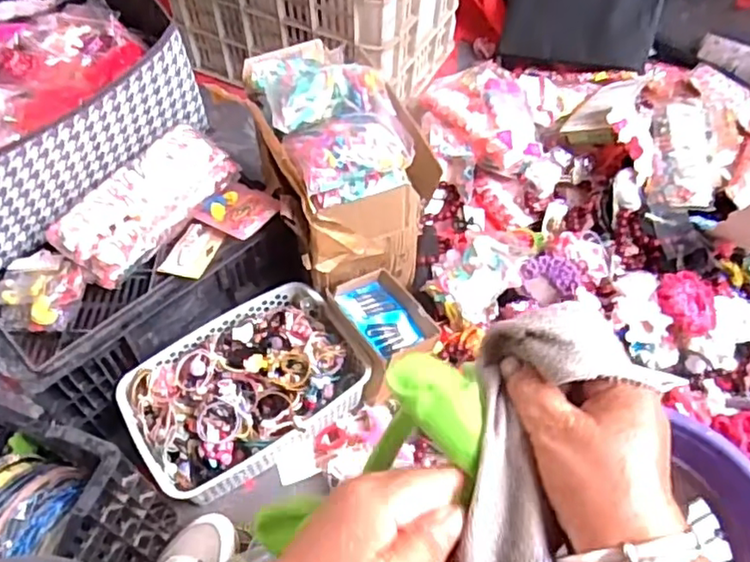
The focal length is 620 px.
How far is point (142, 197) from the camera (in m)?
0.741
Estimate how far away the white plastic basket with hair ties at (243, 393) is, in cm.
81.4
